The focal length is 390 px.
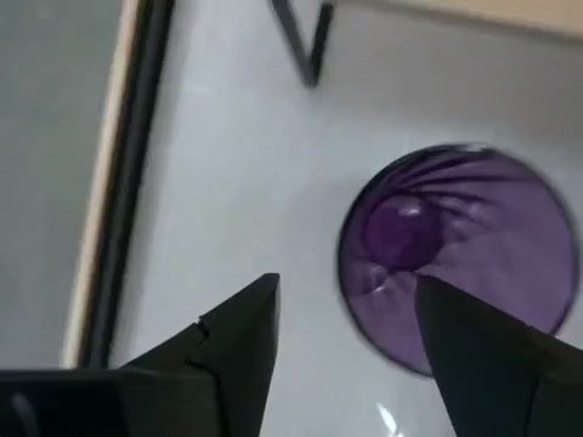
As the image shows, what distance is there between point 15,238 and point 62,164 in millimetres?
286

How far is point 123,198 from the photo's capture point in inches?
13.37

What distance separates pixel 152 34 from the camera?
321 mm

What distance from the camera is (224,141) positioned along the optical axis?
32.5 cm

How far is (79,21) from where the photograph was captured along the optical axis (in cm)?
119.5

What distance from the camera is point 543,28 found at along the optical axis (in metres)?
0.145

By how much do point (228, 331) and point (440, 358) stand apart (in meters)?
0.050

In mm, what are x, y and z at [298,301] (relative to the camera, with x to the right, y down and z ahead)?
(6, 67, 319)

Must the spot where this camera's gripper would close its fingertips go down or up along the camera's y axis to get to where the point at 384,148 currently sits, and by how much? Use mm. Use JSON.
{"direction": "up", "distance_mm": 74}

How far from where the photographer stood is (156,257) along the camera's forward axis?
0.341 meters

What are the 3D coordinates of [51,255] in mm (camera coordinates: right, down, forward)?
(-739, 115, 1250)

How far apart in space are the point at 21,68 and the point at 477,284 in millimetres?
1447

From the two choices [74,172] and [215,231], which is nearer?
[215,231]

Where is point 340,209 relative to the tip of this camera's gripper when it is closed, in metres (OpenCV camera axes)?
(0.023, -0.027, 0.201)

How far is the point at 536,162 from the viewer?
0.924 feet

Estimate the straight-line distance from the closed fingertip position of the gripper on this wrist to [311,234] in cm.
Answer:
20.6

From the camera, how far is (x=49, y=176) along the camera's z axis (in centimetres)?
124.0

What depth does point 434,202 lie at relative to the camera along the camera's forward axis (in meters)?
0.280

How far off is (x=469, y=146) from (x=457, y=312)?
0.243m

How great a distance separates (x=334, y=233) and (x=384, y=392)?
0.133 m

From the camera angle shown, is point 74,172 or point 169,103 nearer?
point 169,103

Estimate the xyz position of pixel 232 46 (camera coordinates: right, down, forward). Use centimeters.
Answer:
(-4.7, -13.8, 32.0)

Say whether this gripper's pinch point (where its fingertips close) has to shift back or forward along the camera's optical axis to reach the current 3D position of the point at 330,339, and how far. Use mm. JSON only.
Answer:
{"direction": "forward", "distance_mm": 205}

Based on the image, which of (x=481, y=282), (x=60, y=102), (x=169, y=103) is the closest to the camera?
(x=481, y=282)

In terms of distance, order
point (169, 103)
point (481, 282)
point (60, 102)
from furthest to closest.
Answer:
point (60, 102) → point (169, 103) → point (481, 282)

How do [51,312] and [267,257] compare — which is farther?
[51,312]

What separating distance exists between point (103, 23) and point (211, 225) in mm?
1134
